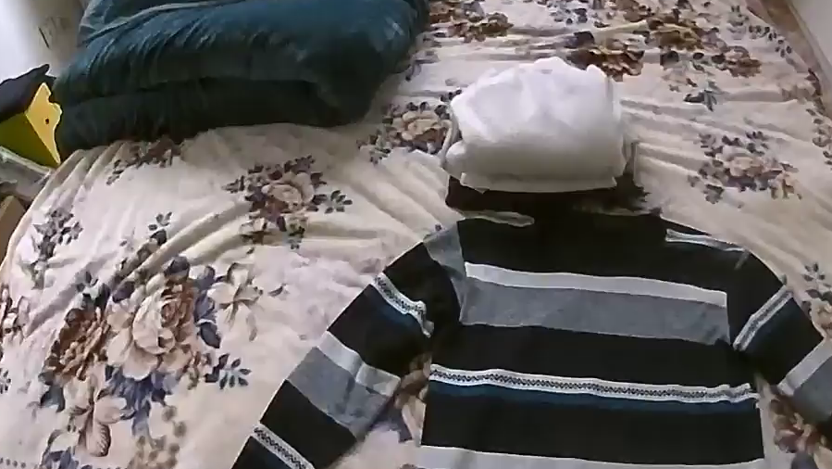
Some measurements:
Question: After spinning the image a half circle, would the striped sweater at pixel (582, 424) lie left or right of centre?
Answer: left

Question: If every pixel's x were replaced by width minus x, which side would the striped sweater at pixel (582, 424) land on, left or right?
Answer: left

